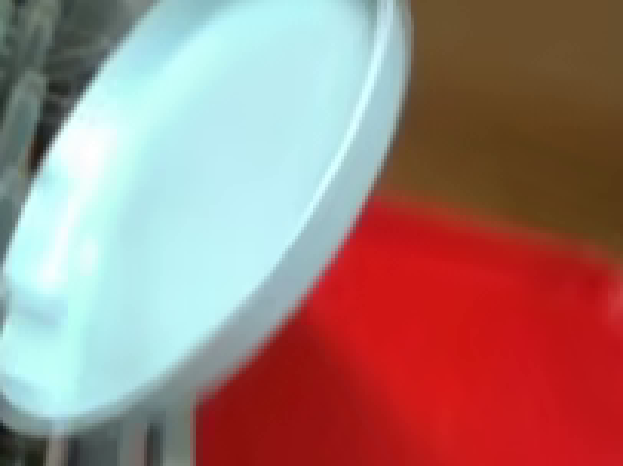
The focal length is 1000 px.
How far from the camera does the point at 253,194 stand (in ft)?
1.076

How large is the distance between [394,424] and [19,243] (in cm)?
19.0

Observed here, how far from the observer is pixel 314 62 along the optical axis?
339 millimetres

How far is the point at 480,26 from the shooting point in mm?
723

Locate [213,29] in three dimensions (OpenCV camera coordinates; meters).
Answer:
(-0.040, -0.079, 0.393)

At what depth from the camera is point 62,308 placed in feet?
1.181

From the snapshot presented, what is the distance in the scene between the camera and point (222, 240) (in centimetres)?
32.4

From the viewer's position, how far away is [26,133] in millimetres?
355

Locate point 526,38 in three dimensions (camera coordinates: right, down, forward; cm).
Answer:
(14.3, -13.4, 73.8)

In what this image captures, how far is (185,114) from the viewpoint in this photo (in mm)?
384

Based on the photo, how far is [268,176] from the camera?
1.068 feet

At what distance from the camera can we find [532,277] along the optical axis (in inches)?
22.92

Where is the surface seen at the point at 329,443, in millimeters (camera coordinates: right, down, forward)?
(7, 90, 432)

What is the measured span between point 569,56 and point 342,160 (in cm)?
54.3

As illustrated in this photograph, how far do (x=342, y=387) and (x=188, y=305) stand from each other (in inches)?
6.25

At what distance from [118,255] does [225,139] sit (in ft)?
0.193

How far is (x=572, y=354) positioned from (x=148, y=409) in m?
0.330

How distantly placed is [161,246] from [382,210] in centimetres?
21.2
